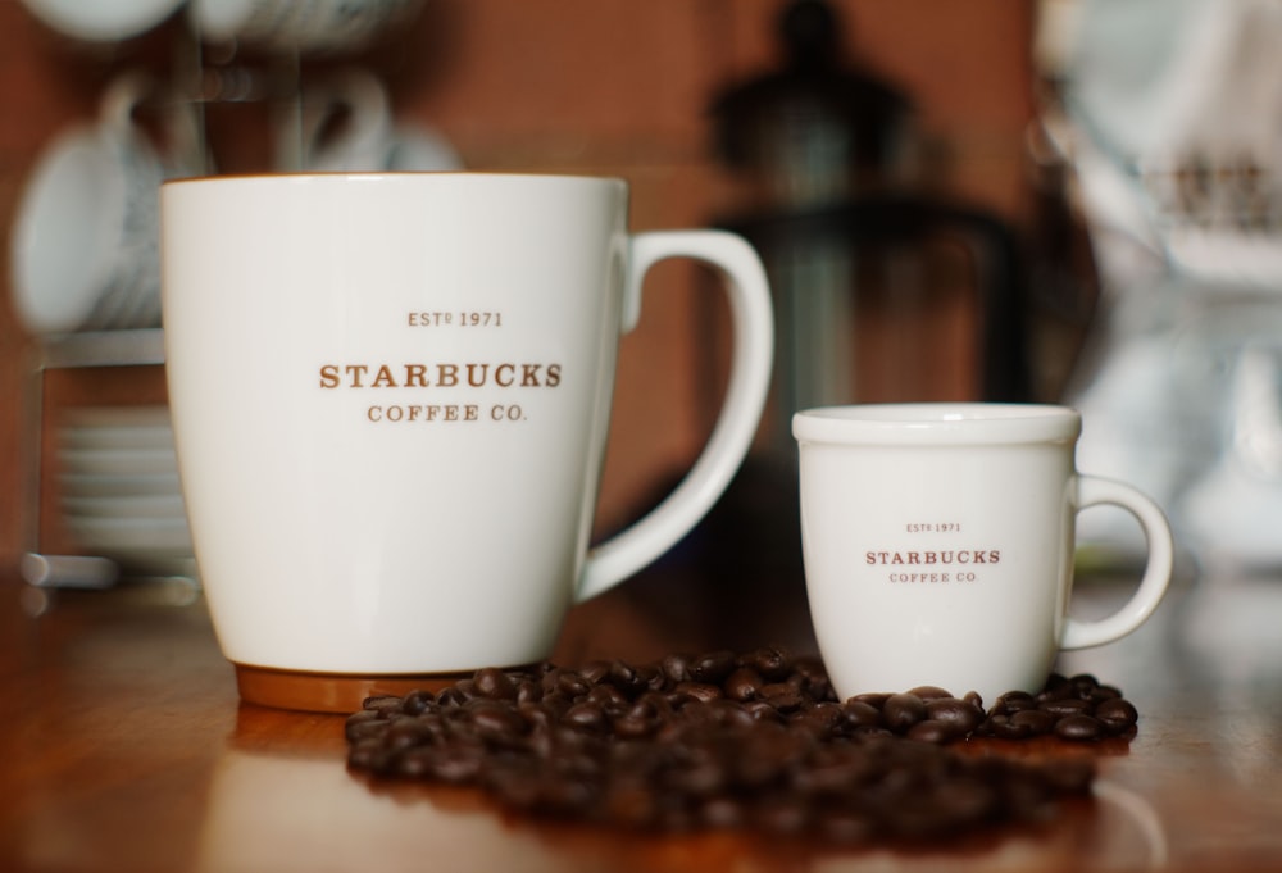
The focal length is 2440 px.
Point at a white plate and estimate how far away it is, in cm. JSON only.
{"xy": [131, 535], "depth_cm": 72.6}
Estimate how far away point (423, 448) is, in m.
0.496
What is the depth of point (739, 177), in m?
0.825
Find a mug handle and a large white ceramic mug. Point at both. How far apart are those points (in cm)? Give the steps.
Mug handle: pixel (731, 413), depth ≈ 54.3 cm
Large white ceramic mug: pixel (413, 414), depth ≈ 49.4 cm
Difference in the image plane ≈ 6.6 cm
Depth difference = 54.3 − 49.4 = 4.9 cm
Straight-line distance = √(difference in the image plane² + depth difference²) = √(6.6² + 4.9²) = 8.2 cm
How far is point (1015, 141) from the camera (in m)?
0.872
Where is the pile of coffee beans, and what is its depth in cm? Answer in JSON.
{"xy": [737, 750], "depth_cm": 42.8}
